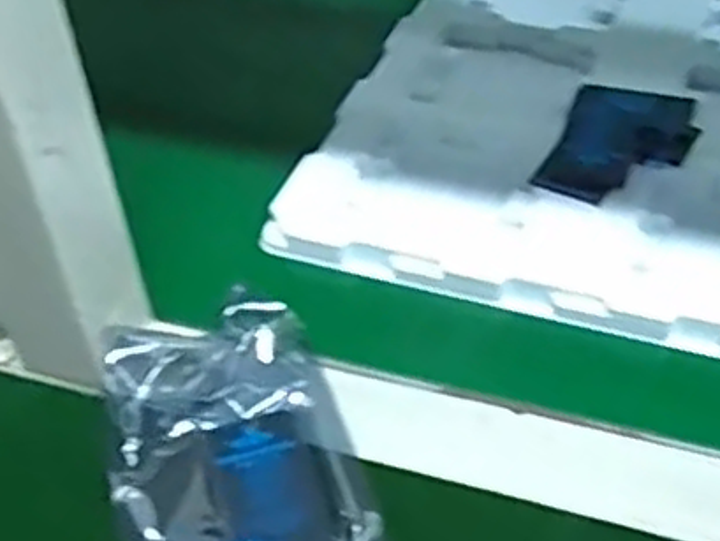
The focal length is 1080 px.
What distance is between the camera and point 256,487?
40.1 cm

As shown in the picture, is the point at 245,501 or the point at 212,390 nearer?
the point at 245,501

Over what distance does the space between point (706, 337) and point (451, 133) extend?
19.5 centimetres

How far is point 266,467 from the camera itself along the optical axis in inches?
16.07

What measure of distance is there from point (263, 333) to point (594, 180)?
0.579ft

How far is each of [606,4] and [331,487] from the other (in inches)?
14.84

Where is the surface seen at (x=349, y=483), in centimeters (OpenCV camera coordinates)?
(-0.4, 7.9, 39.8)

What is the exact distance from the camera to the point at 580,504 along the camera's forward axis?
391 mm

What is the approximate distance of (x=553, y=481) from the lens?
0.400 meters

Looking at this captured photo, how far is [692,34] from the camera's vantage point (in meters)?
0.621

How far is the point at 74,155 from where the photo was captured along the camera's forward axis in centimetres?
39.4

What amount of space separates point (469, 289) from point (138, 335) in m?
0.141

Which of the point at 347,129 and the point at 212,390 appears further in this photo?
the point at 347,129

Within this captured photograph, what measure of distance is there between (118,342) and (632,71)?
323 mm

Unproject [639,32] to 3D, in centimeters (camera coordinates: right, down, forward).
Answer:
(16.1, -13.7, 62.1)

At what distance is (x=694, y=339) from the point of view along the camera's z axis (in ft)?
1.479

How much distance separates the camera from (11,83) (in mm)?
358

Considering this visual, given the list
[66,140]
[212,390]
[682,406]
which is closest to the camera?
[66,140]

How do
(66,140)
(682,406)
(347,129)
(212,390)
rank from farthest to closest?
(347,129), (682,406), (212,390), (66,140)

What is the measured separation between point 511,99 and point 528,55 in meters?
0.036

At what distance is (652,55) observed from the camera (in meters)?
0.607

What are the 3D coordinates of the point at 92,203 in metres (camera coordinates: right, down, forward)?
(-0.098, -0.024, 0.413)

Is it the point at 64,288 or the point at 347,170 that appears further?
the point at 347,170
